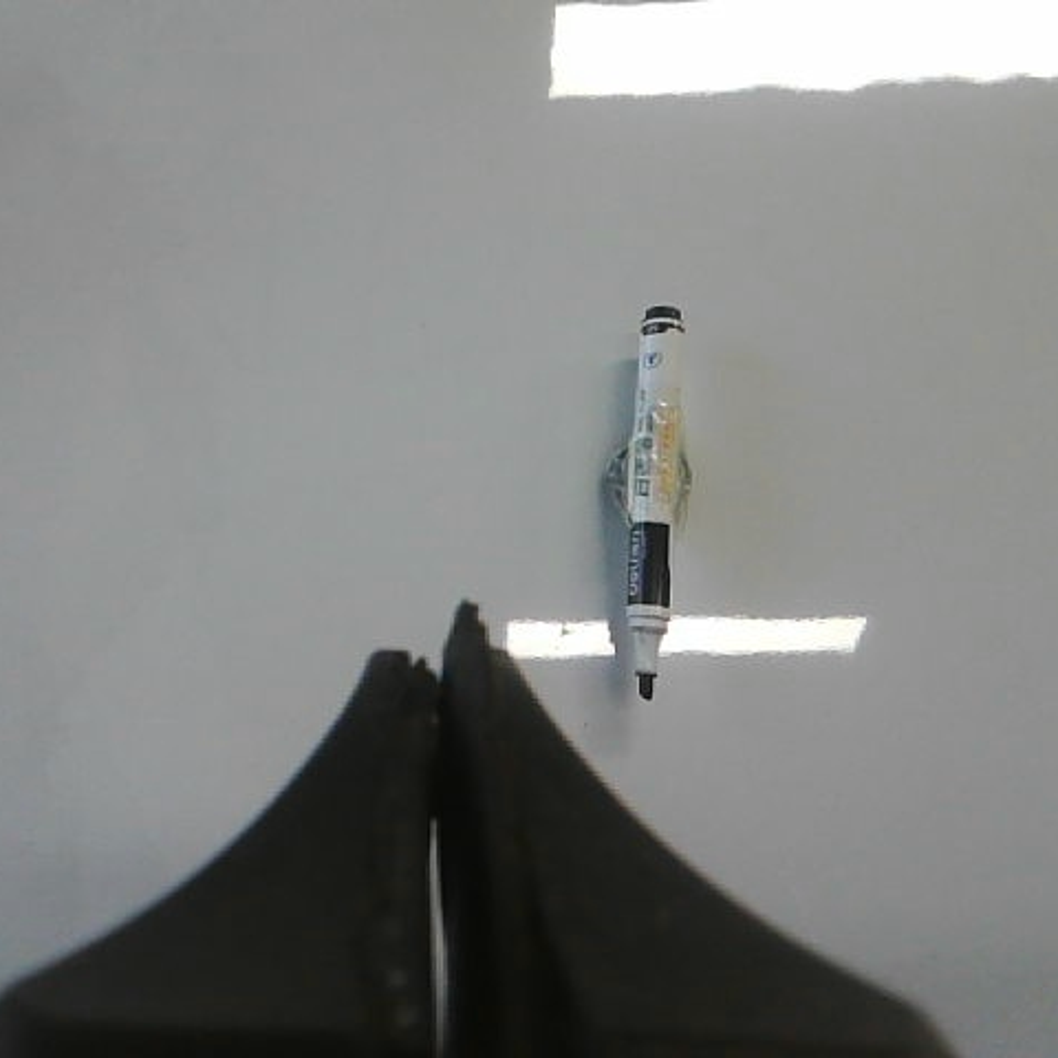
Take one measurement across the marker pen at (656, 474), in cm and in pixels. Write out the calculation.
Real span ~ 12.8 cm
Edges: (656, 307), (656, 675)
Span in the image = 675 - 307 = 368 px
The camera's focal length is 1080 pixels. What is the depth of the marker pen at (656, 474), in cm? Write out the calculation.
Depth = focal length * real span / span in the image = 1080 * 12.8 / 368 = 37.6 cm
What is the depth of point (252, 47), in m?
0.425
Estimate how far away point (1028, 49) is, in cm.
43.2
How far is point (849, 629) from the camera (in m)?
0.379
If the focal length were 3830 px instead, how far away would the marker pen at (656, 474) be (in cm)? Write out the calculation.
Depth = focal length * real span / span in the image = 3830 * 12.8 / 368 = 133.2 cm
